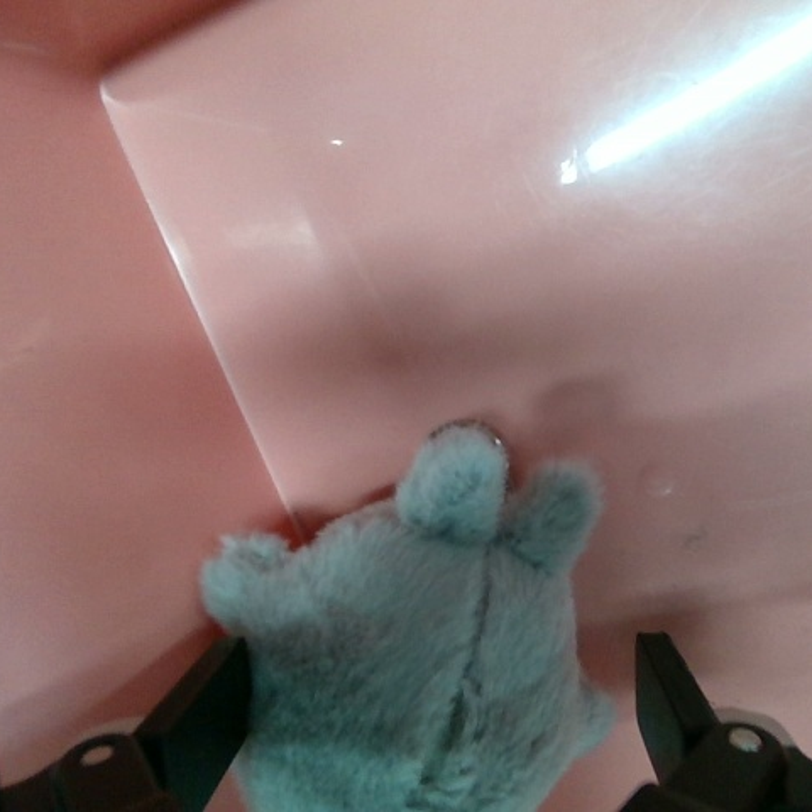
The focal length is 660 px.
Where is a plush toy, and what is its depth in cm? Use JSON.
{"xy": [420, 684], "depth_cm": 13.5}
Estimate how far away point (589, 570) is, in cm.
19.0
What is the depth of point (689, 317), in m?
0.16
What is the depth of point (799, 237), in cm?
15.2
